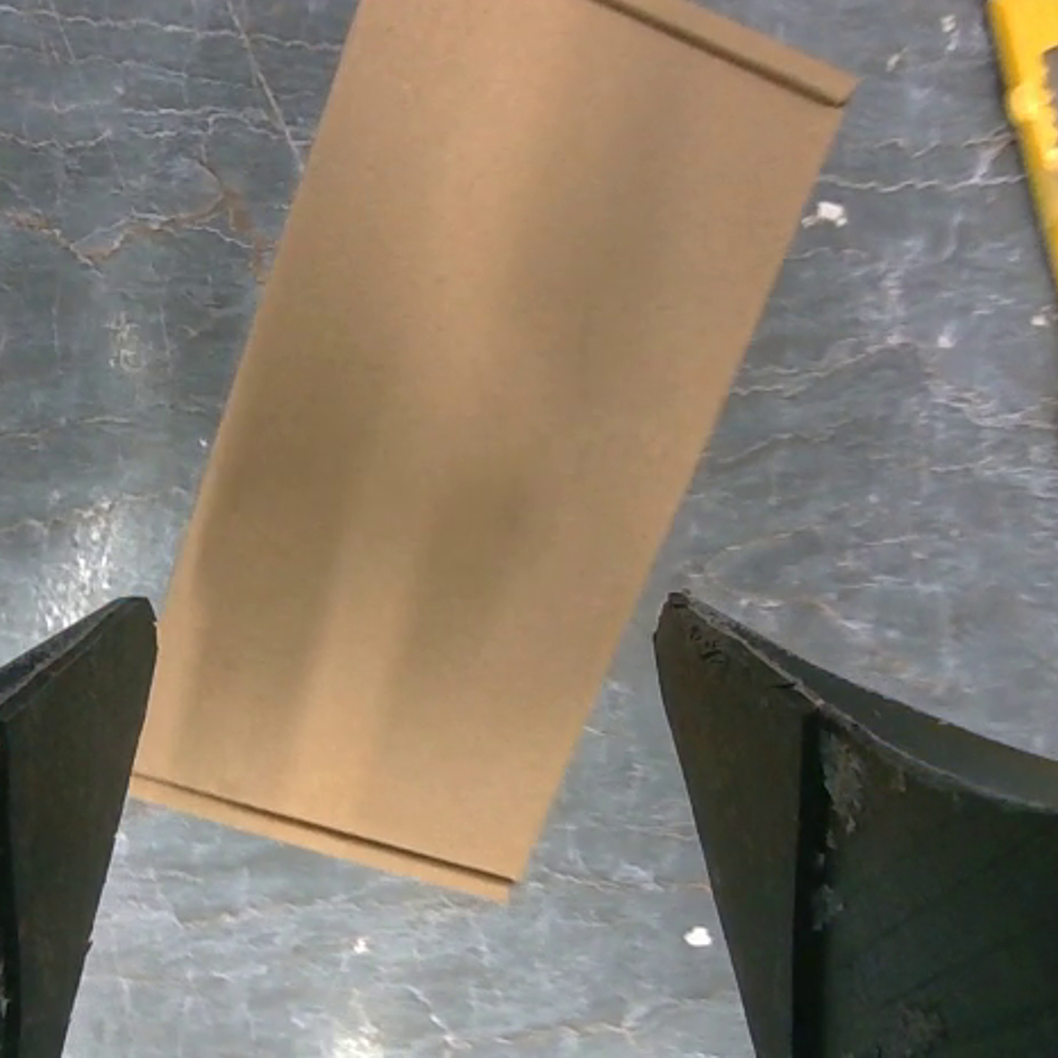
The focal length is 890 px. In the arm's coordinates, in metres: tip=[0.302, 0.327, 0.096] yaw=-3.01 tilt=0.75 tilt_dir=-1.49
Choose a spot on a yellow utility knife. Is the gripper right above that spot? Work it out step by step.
Yellow utility knife: pixel (1047, 23)
Where the gripper would land: (397, 585)
Offset right in the picture ≈ 0.154 m
Offset up in the picture ≈ 0.123 m
Picture right, in the arm's axes = (cos(yaw), sin(yaw)) = (cos(-3.01), sin(-3.01)) = (-0.991, -0.131)
Picture up, in the arm's axes = (-sin(yaw), cos(yaw)) = (0.131, -0.991)
Move = offset right × picture right + offset up × picture up = 0.154 × (-0.991, -0.131) + 0.123 × (0.131, -0.991) = (-0.137, -0.142) m
Goal = tip + move = (0.302, 0.327) + (-0.137, -0.142) = (0.165, 0.185) m
Length of the move = √((-0.137)² + (-0.142)²) = 0.197 m
Lined up (within 0.02 m)? 0.197 ≥ 0.02, so no
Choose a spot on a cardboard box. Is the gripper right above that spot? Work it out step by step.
Cardboard box: pixel (564, 162)
Where the gripper would land: (397, 585)
Offset right in the picture ≈ 0.032 m
Offset up in the picture ≈ 0.081 m
Picture right, in the arm's axes = (cos(yaw), sin(yaw)) = (cos(-3.01), sin(-3.01)) = (-0.991, -0.131)
Picture up, in the arm's axes = (-sin(yaw), cos(yaw)) = (0.131, -0.991)
Move = offset right × picture right + offset up × picture up = 0.032 × (-0.991, -0.131) + 0.081 × (0.131, -0.991) = (-0.021, -0.084) m
Goal = tip + move = (0.302, 0.327) + (-0.021, -0.084) = (0.281, 0.243) m
Length of the move = √((-0.021)² + (-0.084)²) = 0.087 m
Lined up (within 0.02 m)? 0.087 ≥ 0.02, so no
